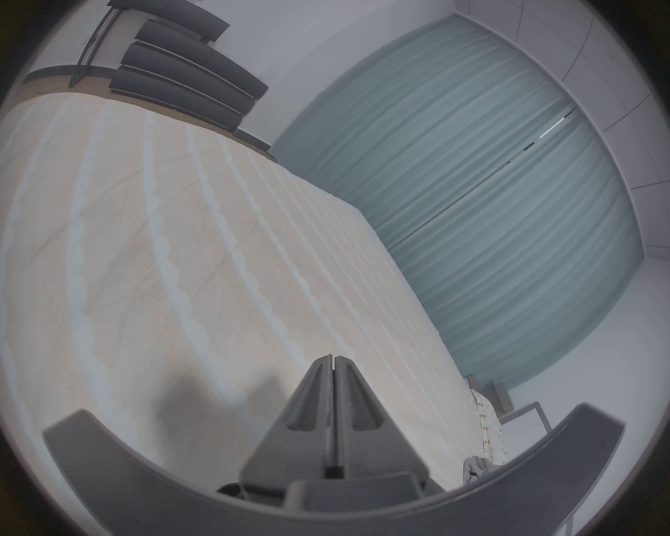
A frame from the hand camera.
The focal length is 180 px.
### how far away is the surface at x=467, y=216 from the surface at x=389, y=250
63 centimeters.

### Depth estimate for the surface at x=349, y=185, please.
142 centimeters.

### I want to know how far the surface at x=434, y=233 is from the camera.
120 centimeters.

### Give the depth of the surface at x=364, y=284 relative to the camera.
44 centimeters.

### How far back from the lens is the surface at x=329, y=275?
33 centimeters.

